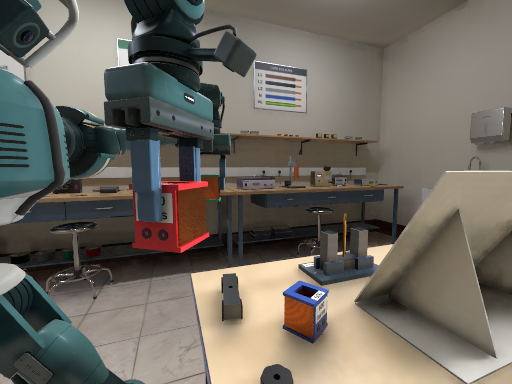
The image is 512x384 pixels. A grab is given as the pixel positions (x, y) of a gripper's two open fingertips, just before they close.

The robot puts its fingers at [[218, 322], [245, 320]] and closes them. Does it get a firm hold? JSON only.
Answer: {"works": false, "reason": "slips"}

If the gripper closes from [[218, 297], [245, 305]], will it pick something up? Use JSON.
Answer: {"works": true}

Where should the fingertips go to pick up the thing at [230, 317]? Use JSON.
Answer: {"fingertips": [[218, 300], [243, 297]]}

